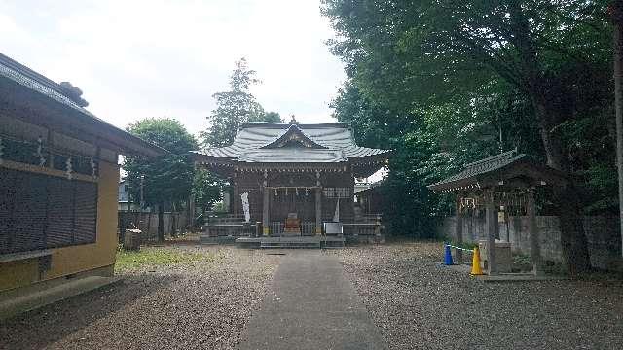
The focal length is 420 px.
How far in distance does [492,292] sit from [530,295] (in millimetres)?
723

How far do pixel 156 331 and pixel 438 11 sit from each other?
30.0 ft

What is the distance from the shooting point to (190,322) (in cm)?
650

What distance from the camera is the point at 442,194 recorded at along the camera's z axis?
24625mm

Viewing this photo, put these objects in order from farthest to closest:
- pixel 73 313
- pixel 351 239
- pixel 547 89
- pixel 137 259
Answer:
pixel 351 239, pixel 137 259, pixel 547 89, pixel 73 313

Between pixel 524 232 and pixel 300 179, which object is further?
pixel 300 179

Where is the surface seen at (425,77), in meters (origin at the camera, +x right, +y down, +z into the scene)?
(3.50, -2.99, 12.95)

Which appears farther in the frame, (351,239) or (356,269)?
(351,239)

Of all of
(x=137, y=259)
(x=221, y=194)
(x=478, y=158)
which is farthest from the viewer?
(x=221, y=194)

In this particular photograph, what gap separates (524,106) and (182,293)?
40.3ft

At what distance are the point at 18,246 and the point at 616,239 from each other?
1375 cm

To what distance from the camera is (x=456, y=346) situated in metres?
5.30

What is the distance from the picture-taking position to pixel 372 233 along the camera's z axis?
74.8 feet

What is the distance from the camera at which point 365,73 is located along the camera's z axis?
13.8 metres

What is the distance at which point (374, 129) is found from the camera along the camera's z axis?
102 feet

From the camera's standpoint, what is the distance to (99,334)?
18.7 ft

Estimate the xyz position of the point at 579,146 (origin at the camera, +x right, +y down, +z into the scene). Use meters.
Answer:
(7.74, -0.83, 12.23)

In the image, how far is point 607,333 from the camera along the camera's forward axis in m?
5.78

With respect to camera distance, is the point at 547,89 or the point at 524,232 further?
the point at 524,232

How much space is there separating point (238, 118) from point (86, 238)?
33.1m

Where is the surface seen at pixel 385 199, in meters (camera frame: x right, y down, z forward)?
(5.35, 1.78, 30.41)

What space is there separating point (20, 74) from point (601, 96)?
14.5m

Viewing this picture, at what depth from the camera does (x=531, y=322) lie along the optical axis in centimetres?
647
